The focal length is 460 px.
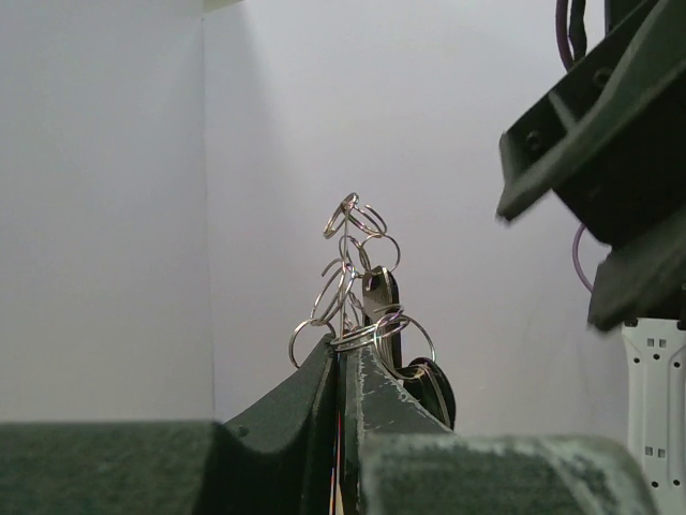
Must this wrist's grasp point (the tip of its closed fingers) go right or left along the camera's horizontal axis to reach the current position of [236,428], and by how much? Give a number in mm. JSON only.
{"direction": "left", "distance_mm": 19}

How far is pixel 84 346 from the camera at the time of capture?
2.465 ft

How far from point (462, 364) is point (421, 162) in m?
0.36

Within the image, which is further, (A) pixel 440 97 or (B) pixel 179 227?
(B) pixel 179 227

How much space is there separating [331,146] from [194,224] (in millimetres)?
335

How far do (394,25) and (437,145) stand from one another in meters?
0.23

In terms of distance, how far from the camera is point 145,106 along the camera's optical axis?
86.5cm

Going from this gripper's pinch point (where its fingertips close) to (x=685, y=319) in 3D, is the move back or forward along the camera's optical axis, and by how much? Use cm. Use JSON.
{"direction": "forward", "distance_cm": 27.9}

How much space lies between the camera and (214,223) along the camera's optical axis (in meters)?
1.01

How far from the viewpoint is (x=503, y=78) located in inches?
29.30

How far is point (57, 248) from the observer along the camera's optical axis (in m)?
0.71

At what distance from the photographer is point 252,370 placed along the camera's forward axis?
988mm

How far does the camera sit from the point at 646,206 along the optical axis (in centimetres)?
15.6

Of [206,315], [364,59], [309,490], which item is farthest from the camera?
[206,315]

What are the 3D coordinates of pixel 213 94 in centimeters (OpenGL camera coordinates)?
(-27.1, 34.3, -99.2)

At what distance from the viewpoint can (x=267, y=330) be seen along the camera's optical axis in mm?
966

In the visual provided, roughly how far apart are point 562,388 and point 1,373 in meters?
0.83

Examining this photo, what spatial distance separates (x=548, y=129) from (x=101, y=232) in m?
0.78

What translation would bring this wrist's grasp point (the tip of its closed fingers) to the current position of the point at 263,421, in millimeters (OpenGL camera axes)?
(-15, -2, 69)

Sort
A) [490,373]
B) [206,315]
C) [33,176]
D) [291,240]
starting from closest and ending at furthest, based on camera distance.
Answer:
[33,176] → [490,373] → [291,240] → [206,315]

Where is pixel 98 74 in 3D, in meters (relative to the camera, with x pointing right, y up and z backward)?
(-0.400, 0.299, -0.776)

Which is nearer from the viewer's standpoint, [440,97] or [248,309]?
[440,97]

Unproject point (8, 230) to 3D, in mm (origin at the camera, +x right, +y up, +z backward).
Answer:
(-457, 37, -654)

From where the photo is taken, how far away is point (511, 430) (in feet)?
2.52

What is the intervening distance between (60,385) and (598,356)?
32.85 inches

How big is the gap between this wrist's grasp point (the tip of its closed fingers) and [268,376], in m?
0.86
